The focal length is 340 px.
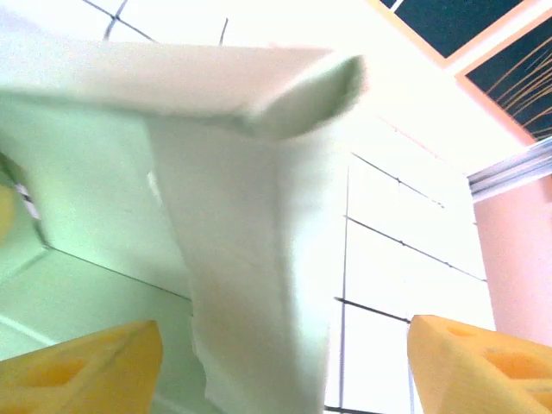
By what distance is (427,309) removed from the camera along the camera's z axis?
1.399ft

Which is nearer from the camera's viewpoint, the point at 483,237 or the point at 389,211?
the point at 389,211

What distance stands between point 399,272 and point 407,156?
20.3 cm

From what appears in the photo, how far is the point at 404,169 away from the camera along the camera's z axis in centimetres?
51.4

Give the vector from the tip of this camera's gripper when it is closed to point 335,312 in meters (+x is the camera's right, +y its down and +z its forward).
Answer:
(0.058, 0.069, 0.251)

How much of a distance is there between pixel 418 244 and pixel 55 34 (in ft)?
1.53

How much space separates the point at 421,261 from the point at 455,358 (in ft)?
1.37

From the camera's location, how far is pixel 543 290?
1.692 ft

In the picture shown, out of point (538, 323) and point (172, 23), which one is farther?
point (538, 323)

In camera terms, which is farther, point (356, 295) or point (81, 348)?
point (356, 295)

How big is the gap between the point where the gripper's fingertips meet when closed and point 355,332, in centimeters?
28.3

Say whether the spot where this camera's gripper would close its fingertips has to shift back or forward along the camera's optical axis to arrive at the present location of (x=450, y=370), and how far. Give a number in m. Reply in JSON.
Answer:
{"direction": "back", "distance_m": 0.021}

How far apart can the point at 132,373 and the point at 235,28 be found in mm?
427

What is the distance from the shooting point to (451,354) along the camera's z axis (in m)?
0.07

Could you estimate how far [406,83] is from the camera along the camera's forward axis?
501mm

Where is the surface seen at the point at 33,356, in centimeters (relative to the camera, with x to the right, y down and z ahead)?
(-5.1, 3.1, 7.1)

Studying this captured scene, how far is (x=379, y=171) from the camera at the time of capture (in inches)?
18.69

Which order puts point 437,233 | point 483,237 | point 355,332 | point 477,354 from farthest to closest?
1. point 483,237
2. point 437,233
3. point 355,332
4. point 477,354

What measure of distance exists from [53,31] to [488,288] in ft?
2.12

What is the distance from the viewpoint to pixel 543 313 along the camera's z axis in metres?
0.50

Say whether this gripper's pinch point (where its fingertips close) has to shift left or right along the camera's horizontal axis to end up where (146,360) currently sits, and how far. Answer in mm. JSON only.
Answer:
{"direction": "left", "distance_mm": 35}

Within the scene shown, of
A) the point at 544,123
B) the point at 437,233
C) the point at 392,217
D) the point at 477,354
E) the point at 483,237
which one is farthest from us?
the point at 483,237

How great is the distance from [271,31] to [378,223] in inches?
11.34

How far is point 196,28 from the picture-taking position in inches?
14.92

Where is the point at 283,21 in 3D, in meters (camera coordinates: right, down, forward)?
(0.010, -0.246, 0.442)

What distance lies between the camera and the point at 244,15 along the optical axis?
431 millimetres

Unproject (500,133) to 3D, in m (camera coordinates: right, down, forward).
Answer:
(0.375, -0.129, 0.563)
